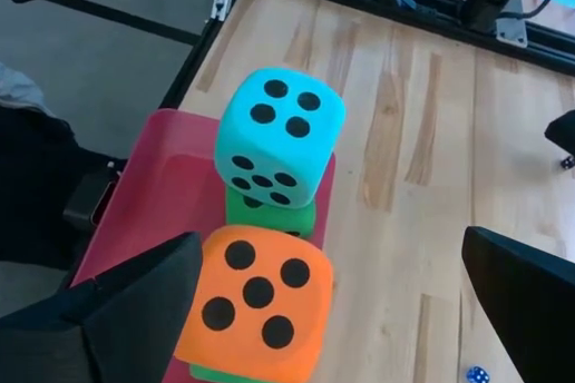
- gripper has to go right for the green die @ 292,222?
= Nope.
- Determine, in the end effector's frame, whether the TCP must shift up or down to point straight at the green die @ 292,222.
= down
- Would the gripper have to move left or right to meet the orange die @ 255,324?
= left
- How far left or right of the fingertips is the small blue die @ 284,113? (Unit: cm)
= 2.6 left
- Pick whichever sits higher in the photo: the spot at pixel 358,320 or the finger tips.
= The finger tips.
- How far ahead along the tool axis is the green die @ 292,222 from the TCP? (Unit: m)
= 0.184
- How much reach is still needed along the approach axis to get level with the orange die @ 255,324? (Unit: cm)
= 5.7
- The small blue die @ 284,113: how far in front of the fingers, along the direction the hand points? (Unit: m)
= 0.159
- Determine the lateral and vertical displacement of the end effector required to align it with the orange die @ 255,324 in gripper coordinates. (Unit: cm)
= 3.7 left, 7.7 down
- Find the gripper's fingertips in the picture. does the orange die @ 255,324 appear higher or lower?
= Lower.
